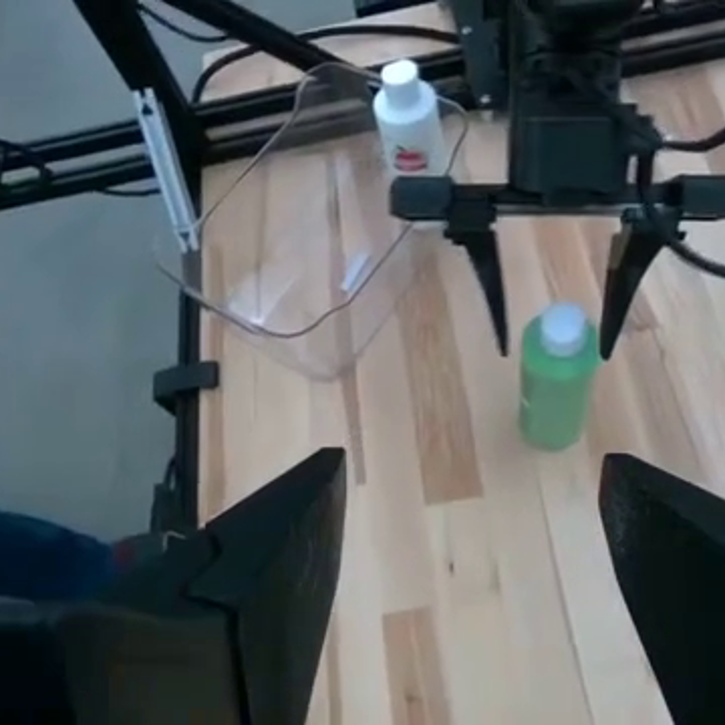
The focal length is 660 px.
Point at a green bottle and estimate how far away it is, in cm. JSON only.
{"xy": [556, 377], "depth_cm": 39.9}
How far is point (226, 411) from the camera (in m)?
0.573
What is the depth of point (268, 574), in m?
0.069
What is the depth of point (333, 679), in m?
0.467
